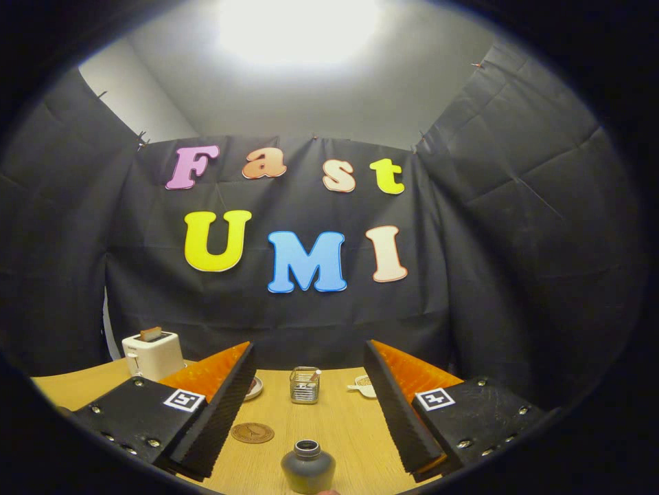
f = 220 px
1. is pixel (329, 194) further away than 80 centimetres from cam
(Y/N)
Y
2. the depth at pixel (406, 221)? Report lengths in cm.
around 98.9 centimetres
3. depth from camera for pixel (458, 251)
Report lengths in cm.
around 81.6 centimetres
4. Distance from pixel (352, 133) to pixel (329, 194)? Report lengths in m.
around 1.554 metres
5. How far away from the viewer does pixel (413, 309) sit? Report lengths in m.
around 0.846 metres
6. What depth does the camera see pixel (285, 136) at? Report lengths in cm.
around 111.3 centimetres
